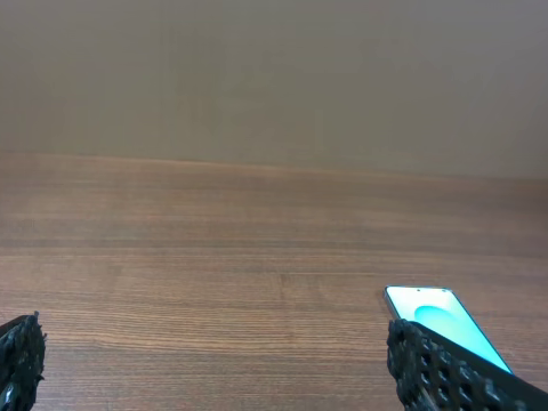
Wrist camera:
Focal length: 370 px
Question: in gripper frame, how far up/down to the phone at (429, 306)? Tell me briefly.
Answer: You'd move 16.6 centimeters down.

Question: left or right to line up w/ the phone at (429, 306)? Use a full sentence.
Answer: Relative to the end effector, the phone at (429, 306) falls on the right.

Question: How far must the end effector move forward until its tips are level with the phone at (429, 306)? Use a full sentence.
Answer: The forward distance from the fingertips along the tool axis to the phone at (429, 306) is 20.1 centimeters.

